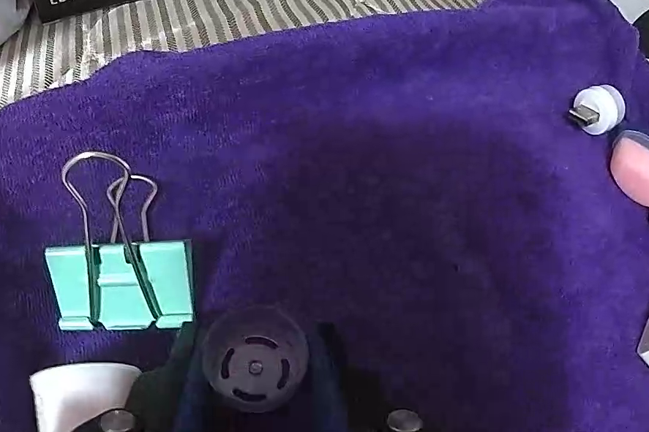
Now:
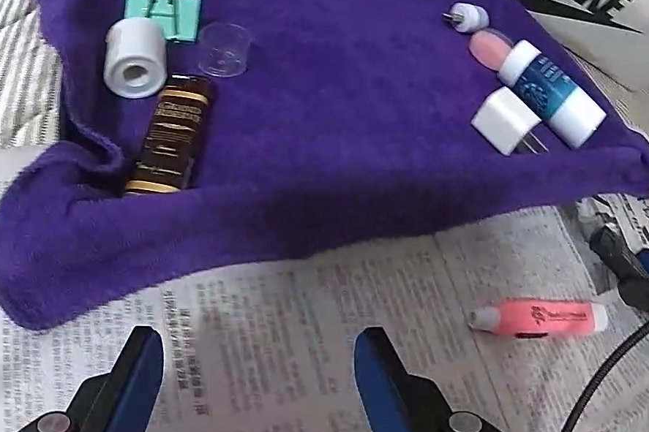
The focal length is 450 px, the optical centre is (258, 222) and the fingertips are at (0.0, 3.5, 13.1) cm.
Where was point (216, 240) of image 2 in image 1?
out of view
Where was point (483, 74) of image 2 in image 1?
[632, 219]
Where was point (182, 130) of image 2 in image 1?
out of view
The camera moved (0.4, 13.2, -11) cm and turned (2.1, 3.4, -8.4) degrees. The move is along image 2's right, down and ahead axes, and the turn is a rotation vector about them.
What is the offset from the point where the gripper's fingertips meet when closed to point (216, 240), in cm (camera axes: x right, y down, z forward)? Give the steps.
In image 1: out of view, so can't triangulate
Depth by eye ~ 15.9 cm
Right of the camera = (x - centre x) * depth / focal length = (216 - 258) * 15.9 / 450 = -1.5 cm
Down from the camera = (y - centre y) * depth / focal length = (240 - 222) * 15.9 / 450 = 0.6 cm
Offset = (right, down, depth) - fingertips = (-1.5, 0.6, 15.9) - (0.0, 3.5, 13.1) = (-1.5, -2.9, 2.8) cm
Would the fingertips close on that exact spot? no
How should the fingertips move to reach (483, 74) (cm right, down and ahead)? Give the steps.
In image 1: (632, 219)
Lens distortion: too large to triangulate
Depth by eye ~ 27.1 cm
Right of the camera ~ 15.5 cm
Down from the camera ~ -10.2 cm
Offset = (right, down, depth) - fingertips = (15.5, -10.2, 27.1) - (0.0, 3.5, 13.1) = (15.5, -13.7, 14.0) cm
Would the fingertips close on that exact spot? no
